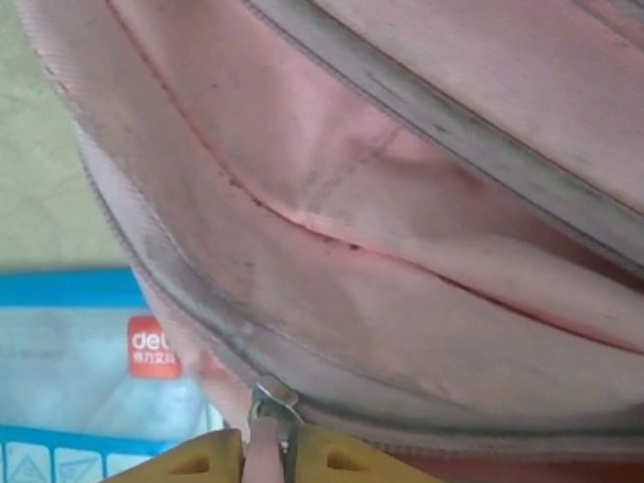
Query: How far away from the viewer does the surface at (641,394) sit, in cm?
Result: 12.5
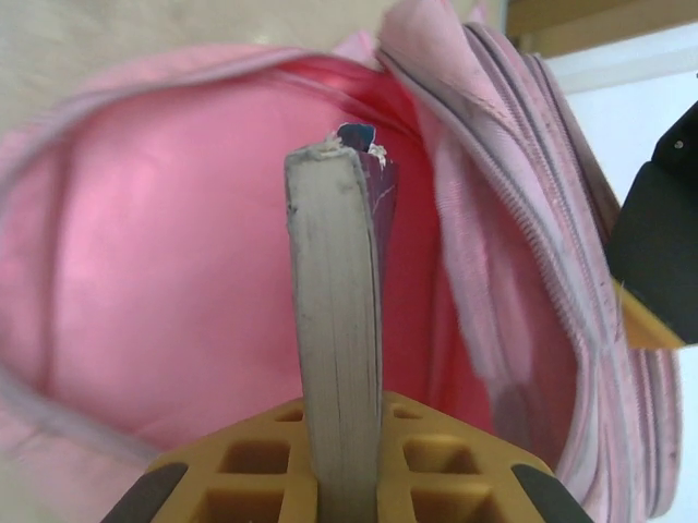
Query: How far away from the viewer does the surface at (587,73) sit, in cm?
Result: 63.1
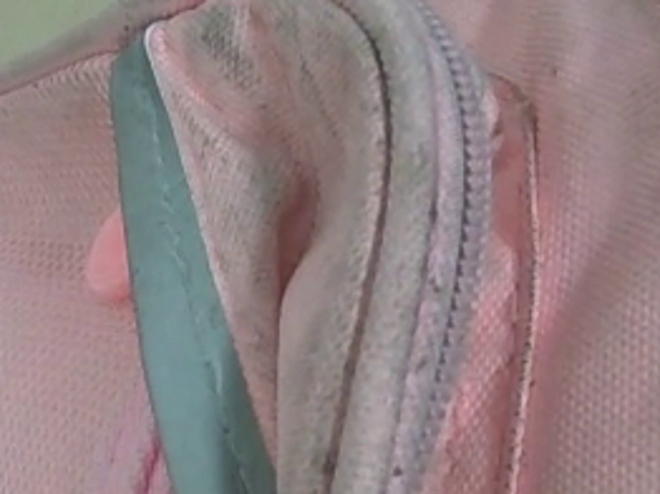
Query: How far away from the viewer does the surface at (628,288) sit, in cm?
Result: 11.1
